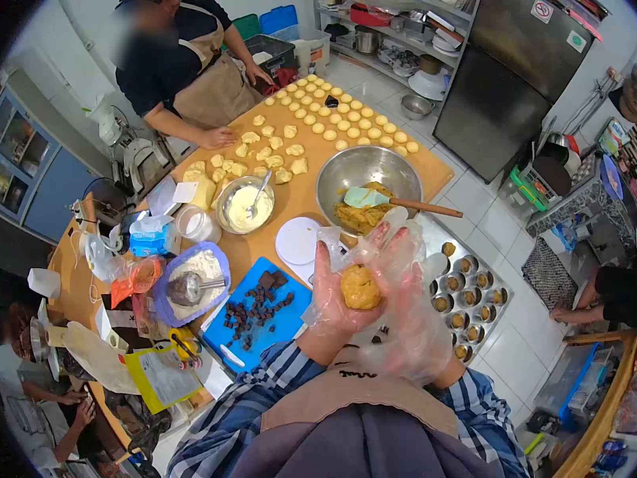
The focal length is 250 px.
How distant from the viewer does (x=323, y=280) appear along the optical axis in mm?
312

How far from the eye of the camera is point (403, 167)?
0.609m

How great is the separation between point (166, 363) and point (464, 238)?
161.4 centimetres

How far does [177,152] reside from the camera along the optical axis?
5.316 feet

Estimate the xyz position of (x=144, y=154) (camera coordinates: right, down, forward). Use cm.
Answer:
(-158.0, -74.8, 168.7)

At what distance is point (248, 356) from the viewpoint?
0.556m

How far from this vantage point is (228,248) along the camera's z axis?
0.671m

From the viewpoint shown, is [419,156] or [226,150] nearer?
[419,156]

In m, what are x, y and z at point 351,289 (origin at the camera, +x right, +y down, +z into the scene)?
(0.038, 0.059, 0.283)

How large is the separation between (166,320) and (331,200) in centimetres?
57.4

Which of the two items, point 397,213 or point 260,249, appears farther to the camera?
point 260,249

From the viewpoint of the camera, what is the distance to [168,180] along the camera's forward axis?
0.764 meters

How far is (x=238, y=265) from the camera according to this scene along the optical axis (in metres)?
0.651

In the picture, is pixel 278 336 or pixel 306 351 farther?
pixel 278 336

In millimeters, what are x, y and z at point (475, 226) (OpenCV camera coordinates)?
(1024, -87, 1360)

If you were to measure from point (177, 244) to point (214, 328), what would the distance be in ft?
0.937

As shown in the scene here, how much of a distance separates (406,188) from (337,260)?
397mm

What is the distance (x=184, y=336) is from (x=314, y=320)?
493 mm

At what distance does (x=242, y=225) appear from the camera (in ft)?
2.132

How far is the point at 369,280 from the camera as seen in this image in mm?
279

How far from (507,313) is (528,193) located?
2.548 ft

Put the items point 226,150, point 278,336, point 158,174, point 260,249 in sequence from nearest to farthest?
point 278,336, point 260,249, point 226,150, point 158,174

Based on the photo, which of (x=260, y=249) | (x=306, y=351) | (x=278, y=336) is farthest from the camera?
(x=260, y=249)
